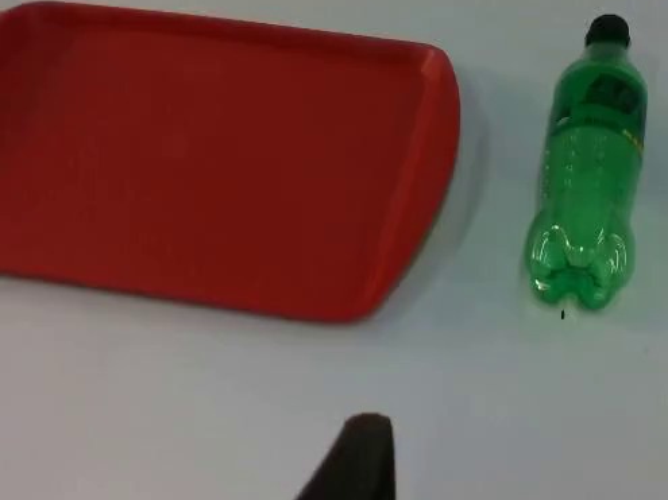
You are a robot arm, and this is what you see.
<question>Find the depth of the red tray. Tell me briefly.</question>
<answer>Maybe 552 mm.</answer>
<question>Find the depth of the bottle. Tell me briefly.</question>
<answer>Maybe 441 mm.</answer>
<question>What's the grasp width for the bottle? Tell me briefly.</question>
<answer>About 56 mm.</answer>
<question>Please estimate how far the bottle at x=580, y=248 lies from the red tray at x=203, y=161. Tell me briefly.</question>
<answer>Straight line: 265 mm.</answer>
